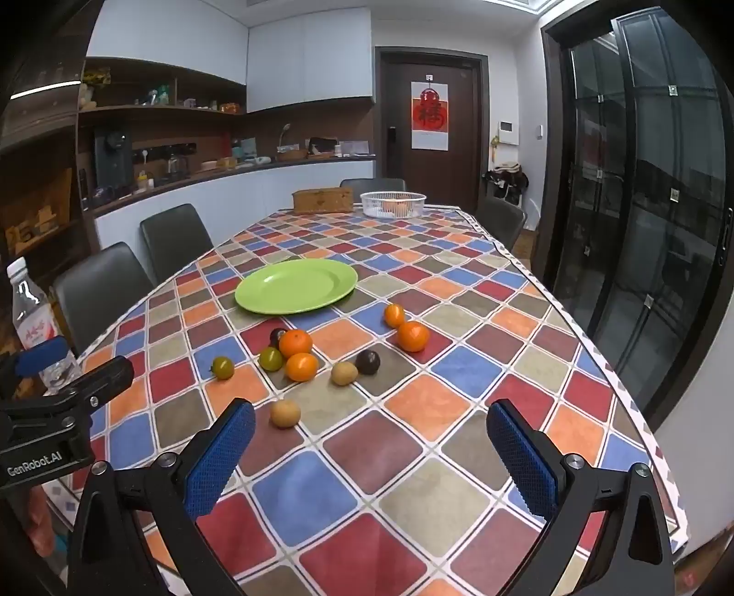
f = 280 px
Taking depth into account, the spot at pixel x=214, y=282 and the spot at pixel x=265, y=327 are 26.0 cm apart.
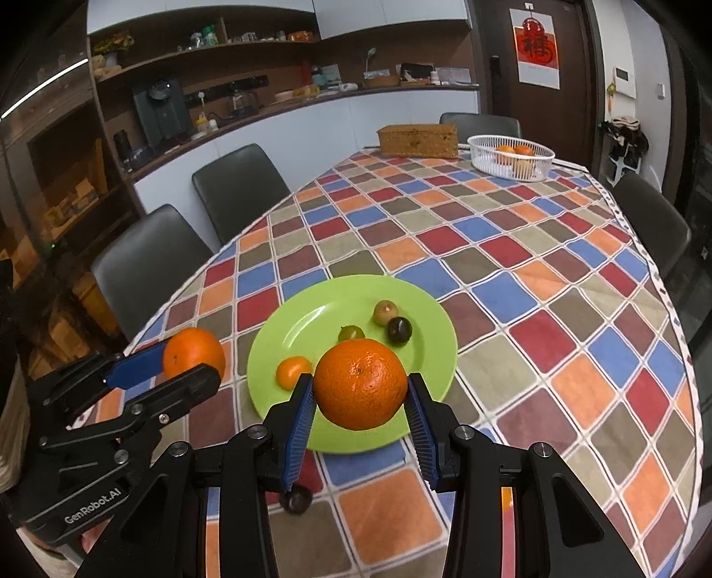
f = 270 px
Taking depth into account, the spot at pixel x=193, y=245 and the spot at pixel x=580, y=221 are 105.6 cm apart.
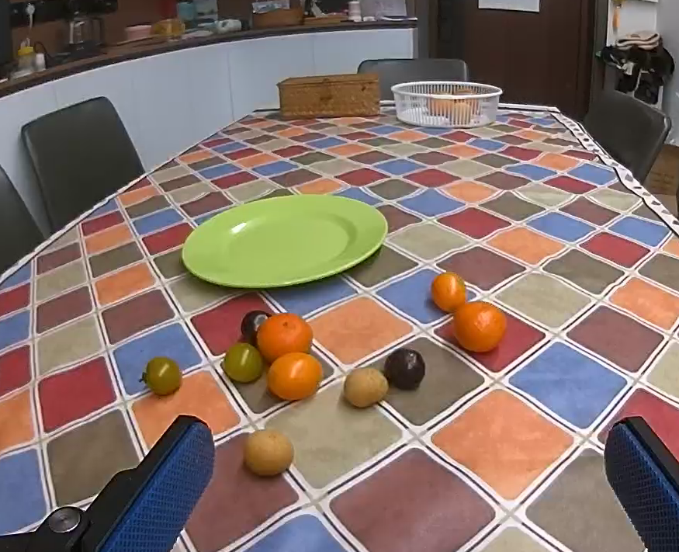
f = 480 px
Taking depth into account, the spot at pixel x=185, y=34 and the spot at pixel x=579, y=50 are 209.2 cm apart.
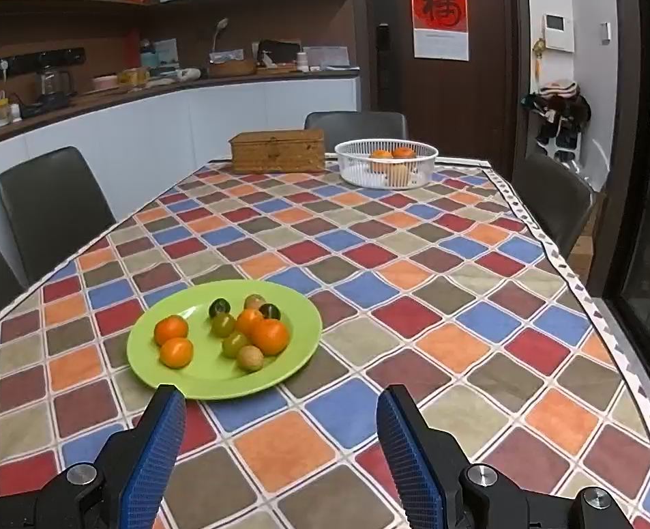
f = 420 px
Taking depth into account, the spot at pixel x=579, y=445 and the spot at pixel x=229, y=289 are 45.1 cm apart.
